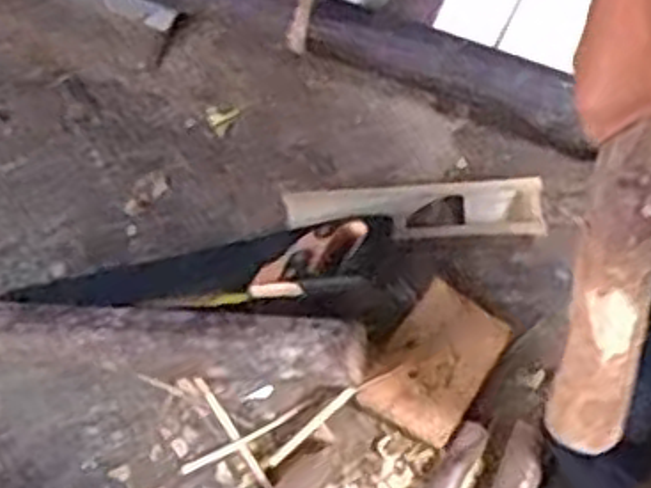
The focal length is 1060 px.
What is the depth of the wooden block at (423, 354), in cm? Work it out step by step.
Edge pixels: (474, 301), (389, 429)
True size ~ 17.4 cm
Apparent size = sqrt((474 - 389)**2 + (429 - 301)**2) = 154 px
Depth = focal length * true size / apparent size = 1060 * 17.4 / 154 = 119.8 cm
